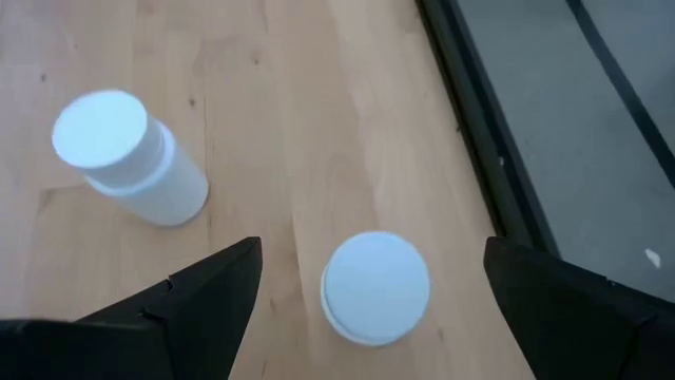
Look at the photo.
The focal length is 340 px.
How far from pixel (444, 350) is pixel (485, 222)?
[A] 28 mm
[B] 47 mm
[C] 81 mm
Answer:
[C]
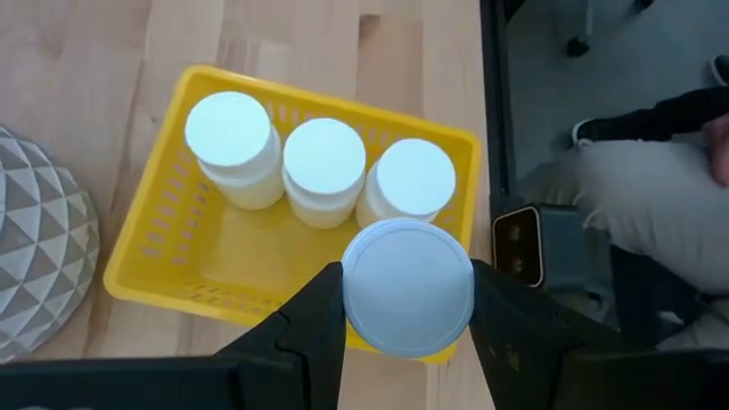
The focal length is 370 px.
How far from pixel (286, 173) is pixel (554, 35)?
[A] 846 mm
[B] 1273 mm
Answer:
[B]
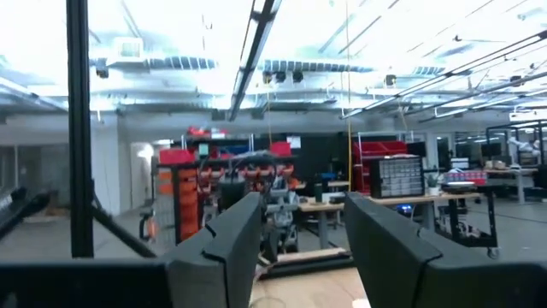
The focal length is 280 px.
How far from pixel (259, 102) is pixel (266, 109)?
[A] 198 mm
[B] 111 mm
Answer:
[A]
